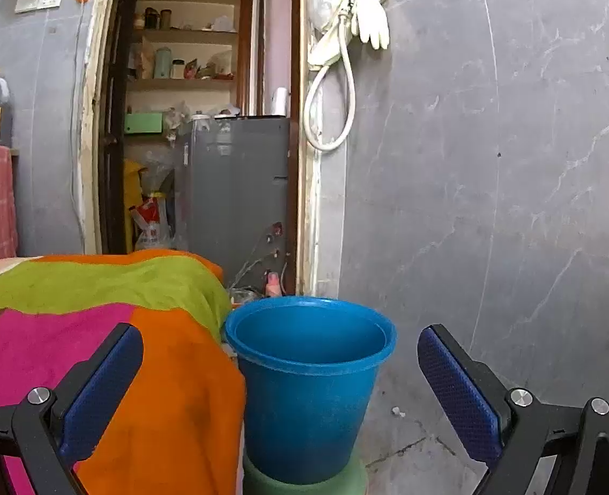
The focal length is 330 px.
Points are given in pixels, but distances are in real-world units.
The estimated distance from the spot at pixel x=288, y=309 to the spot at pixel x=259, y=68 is 1874 mm.
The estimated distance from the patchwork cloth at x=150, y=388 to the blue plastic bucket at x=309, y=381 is 216 mm.
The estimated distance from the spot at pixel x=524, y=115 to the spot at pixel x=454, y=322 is 474 mm.
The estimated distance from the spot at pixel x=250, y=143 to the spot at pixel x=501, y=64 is 1047 mm.
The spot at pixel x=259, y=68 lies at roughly 1939 mm from the camera.
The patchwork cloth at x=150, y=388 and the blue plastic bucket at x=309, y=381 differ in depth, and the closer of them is the patchwork cloth.
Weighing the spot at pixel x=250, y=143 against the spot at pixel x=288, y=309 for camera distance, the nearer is the spot at pixel x=288, y=309.
